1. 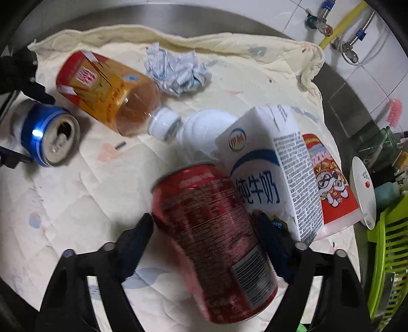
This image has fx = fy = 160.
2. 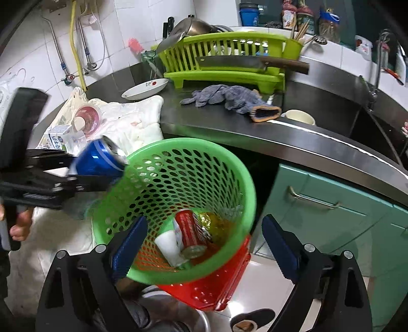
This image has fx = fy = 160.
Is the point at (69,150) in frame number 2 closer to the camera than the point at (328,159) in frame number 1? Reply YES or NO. NO
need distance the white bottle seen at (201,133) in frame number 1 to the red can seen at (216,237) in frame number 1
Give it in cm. About 10.8cm
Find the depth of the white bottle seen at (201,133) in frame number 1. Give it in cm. About 15.6cm
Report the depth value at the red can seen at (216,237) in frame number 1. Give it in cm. About 8.0cm
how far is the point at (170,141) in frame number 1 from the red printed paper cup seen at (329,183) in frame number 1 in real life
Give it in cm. About 16.9cm
